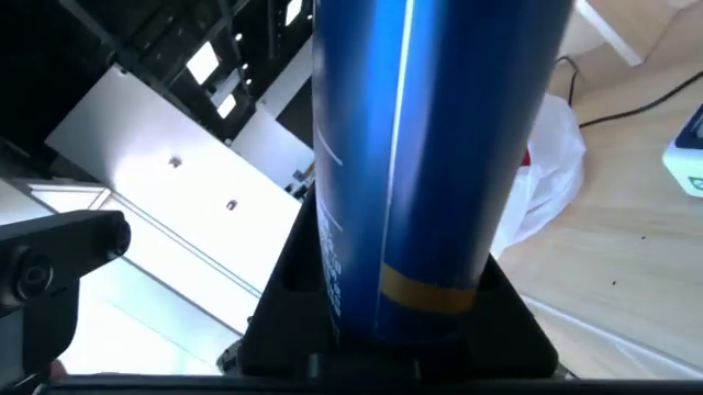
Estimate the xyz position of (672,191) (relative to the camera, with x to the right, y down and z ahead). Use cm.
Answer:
(31.8, -0.7, 35.3)

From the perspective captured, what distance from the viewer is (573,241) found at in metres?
0.42

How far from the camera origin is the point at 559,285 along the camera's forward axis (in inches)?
15.53

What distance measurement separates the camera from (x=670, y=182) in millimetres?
362

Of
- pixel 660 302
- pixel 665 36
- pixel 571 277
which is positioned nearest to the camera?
pixel 660 302

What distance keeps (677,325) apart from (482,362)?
317 mm

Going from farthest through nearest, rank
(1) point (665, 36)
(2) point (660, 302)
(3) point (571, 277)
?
(1) point (665, 36), (3) point (571, 277), (2) point (660, 302)

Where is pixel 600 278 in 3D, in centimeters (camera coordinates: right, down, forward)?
(24.9, 8.0, 35.7)

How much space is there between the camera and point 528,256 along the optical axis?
1.537 feet

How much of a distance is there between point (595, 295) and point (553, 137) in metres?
0.21

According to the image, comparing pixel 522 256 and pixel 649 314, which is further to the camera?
pixel 522 256

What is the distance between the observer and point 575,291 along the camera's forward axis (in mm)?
373

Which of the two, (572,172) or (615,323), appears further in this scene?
(572,172)

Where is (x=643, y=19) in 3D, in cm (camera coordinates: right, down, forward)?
(43.0, -26.6, 52.6)

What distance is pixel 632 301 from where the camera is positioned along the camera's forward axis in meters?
0.32

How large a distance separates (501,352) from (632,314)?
1.088ft

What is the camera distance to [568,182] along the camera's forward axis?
18.03 inches

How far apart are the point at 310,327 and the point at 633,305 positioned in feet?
1.18

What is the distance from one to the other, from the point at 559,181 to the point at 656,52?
0.28m

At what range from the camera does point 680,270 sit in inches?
11.75

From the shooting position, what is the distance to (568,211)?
45.8 cm

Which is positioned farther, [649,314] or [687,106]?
[687,106]
